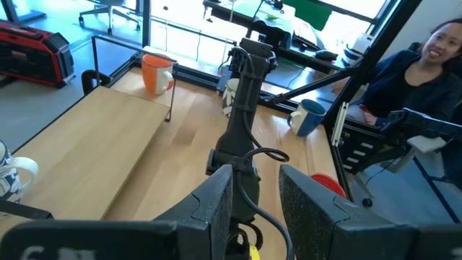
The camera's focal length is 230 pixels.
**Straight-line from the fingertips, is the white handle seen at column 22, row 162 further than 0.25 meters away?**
yes

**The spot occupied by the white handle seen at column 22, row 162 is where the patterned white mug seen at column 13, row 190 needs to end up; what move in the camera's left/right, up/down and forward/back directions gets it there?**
0.026 meters right / 0.040 meters up / 0.016 meters back

